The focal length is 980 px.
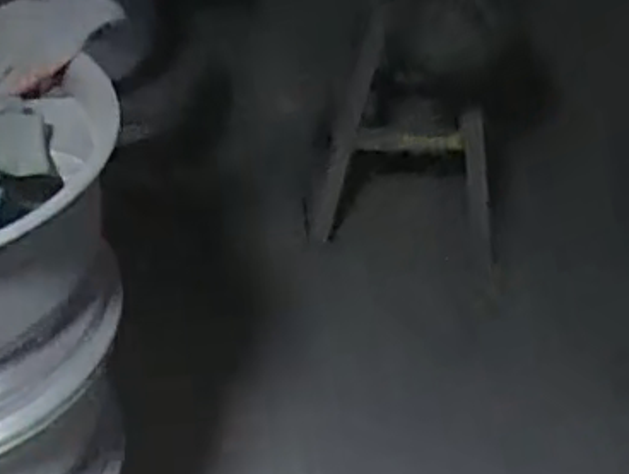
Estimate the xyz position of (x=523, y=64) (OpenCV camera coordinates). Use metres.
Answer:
(0.355, -0.296, 1.750)

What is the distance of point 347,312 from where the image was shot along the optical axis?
6.526 feet

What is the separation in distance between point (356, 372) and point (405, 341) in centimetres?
11.8

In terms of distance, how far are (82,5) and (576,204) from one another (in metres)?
1.259

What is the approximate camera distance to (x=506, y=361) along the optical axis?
2018mm

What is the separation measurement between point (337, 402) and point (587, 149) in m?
0.681

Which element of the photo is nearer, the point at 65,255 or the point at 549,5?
the point at 65,255

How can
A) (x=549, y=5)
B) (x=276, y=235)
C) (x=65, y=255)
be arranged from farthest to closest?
(x=276, y=235) > (x=549, y=5) > (x=65, y=255)

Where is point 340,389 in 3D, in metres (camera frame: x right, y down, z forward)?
(0.051, 0.308, 1.998)

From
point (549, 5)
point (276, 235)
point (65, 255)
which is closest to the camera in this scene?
point (65, 255)

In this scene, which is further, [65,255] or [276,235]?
[276,235]

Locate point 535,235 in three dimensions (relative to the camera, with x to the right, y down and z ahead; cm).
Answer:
(43.2, -0.2, 200.5)

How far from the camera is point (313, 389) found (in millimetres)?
1989

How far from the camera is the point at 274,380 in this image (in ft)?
6.466

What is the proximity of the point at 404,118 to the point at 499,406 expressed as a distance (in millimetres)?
610

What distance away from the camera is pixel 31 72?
37.24 inches

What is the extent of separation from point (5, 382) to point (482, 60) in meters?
1.118

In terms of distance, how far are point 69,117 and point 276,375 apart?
1.150 m

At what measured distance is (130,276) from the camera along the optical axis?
1.821 m

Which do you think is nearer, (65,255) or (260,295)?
(65,255)

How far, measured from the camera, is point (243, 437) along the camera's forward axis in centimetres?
191.5

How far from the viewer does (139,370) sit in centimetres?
183.4

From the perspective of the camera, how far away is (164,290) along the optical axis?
1.862 meters
